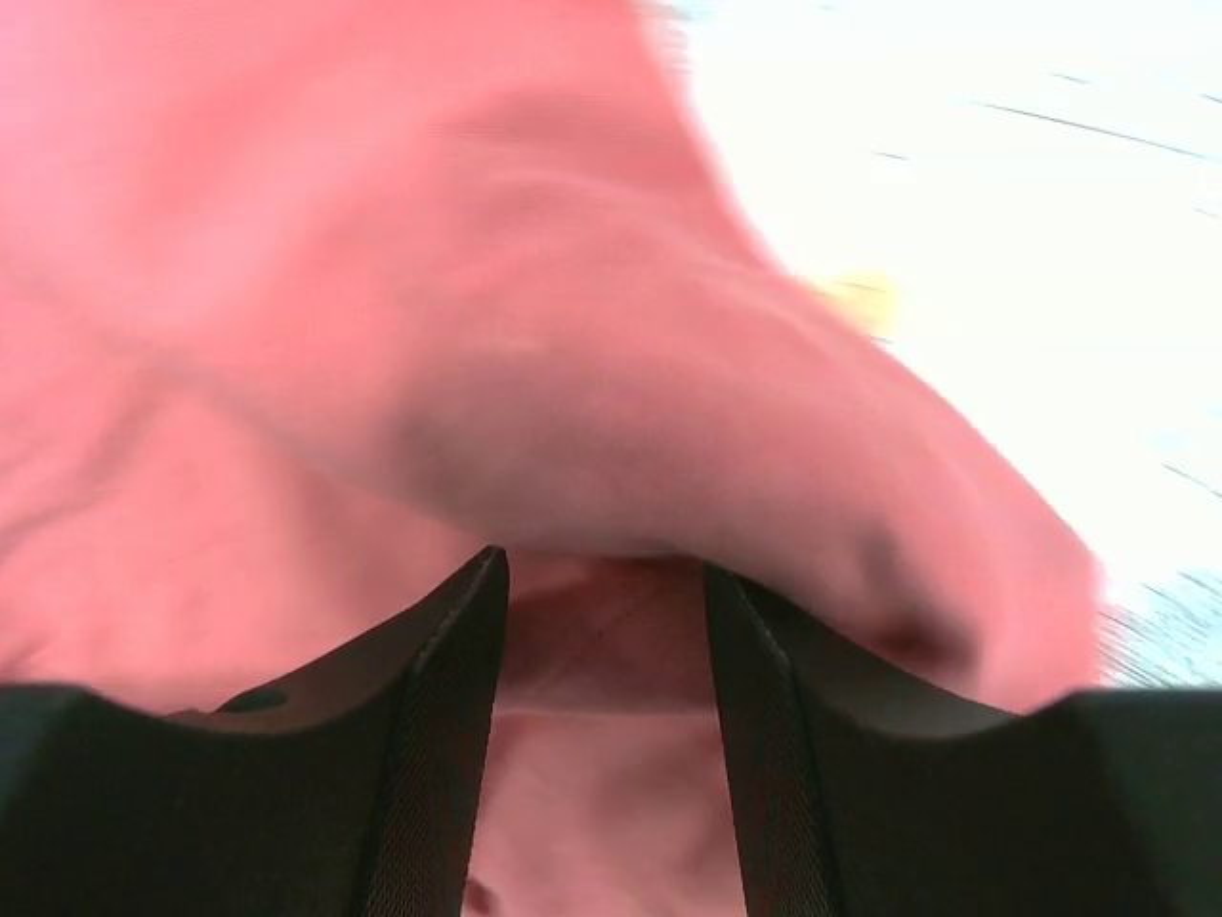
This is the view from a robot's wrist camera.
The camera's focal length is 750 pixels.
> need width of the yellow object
0.5 inches
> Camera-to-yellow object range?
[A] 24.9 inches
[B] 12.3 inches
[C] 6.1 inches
C
